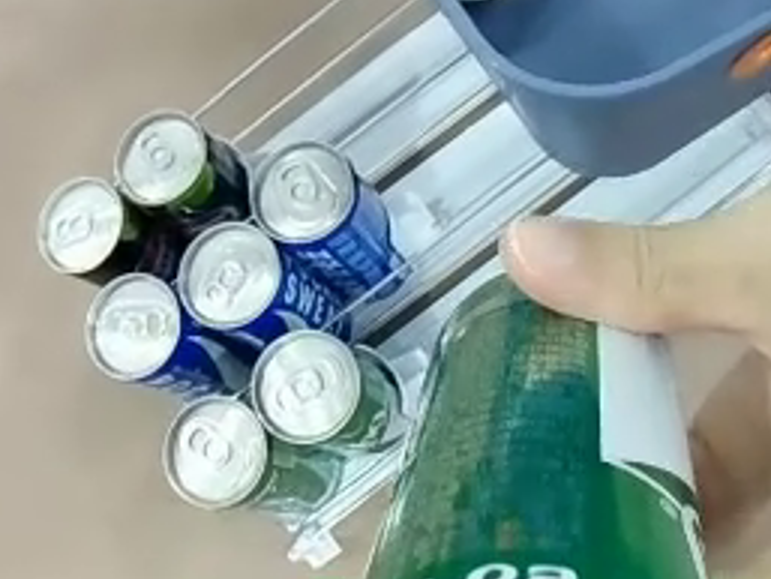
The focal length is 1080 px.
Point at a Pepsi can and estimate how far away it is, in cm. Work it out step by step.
Location: (250, 295)
Edges: (226, 340), (293, 259)
Span in the image = sqrt((293 - 226)^2 + (340 - 259)^2) = 105 px
True span: about 5.0 cm
Depth = focal length * true span / span in the image = 1080 * 5.0 / 105 = 51.4 cm
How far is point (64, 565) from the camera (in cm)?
63.8
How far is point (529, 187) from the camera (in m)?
0.629
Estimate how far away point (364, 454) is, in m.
0.597
